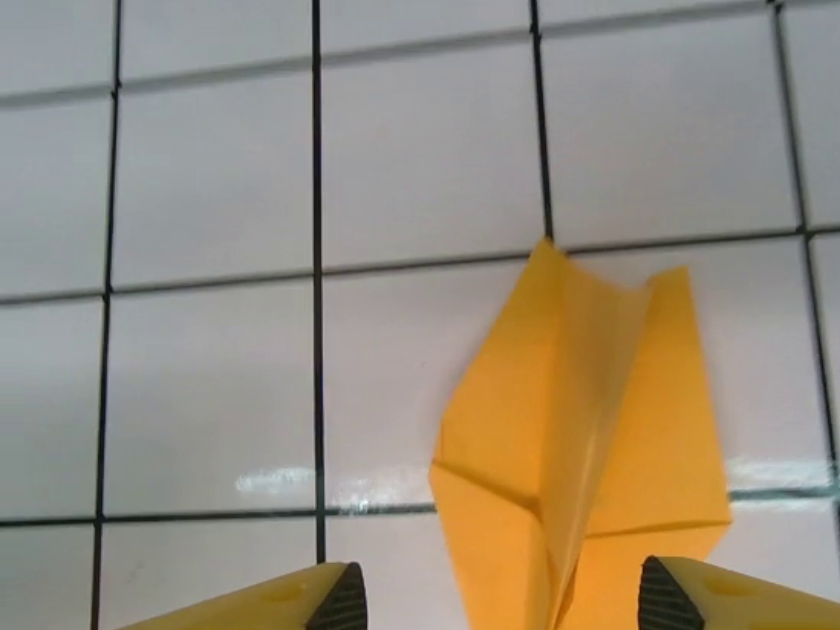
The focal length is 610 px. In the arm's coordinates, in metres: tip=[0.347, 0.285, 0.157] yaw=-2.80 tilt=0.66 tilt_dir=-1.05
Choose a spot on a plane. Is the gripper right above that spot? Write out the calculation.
Plane: at (588, 456)
Going straight down, the gripper lands at: (549, 525)
Offset right in the image ≈ 0.015 m
Offset up in the image ≈ 0.024 m
Image right, in the arm's axes = (cos(yaw), sin(yaw)) = (cos(-2.80), sin(-2.80)) = (-0.942, -0.335)
Image up, in the arm's axes = (-sin(yaw), cos(yaw)) = (0.335, -0.942)
Move = offset right × image right + offset up × image up = 0.015 × (-0.942, -0.335) + 0.024 × (0.335, -0.942) = (-0.006, -0.028) m
Goal = tip + move = (0.347, 0.285) + (-0.006, -0.028) = (0.341, 0.257) m
Distance to move = √((-0.006)² + (-0.028)²) = 0.029 m
Lined up (within 0.02 m)? 0.029 ≥ 0.02, so no
